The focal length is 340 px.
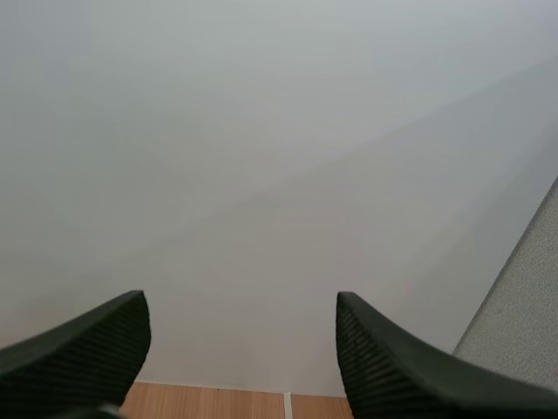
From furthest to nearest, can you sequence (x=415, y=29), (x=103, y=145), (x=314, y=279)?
(x=314, y=279) > (x=103, y=145) > (x=415, y=29)

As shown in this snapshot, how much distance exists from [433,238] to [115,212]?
404 mm

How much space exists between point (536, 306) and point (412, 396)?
0.49m

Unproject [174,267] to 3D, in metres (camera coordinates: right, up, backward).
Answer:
(-0.138, -0.071, -0.438)

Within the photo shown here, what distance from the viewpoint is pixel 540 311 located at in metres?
0.43

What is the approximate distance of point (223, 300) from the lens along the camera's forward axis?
47.1 cm

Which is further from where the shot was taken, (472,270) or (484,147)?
(472,270)

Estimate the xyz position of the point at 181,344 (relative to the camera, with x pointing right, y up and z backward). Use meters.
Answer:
(-0.150, -0.198, -0.507)

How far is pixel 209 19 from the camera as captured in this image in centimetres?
30.6

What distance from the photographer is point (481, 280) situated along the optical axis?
494mm

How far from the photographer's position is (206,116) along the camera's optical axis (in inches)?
13.70

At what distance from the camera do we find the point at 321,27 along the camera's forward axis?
0.32 meters

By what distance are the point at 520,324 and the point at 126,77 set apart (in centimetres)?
56.9

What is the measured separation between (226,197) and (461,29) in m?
0.30

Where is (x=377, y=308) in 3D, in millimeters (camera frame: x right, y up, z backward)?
(143, -143, -503)

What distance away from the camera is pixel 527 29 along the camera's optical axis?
33.2 centimetres

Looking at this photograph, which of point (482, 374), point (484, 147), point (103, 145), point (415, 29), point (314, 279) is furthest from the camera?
point (314, 279)

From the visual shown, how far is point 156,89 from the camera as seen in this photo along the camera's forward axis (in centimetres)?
33.2

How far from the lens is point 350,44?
326mm

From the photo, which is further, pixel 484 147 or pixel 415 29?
pixel 484 147

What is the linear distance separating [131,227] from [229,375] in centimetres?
30.1

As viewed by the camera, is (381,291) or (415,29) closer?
(415,29)

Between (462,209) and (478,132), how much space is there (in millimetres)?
101
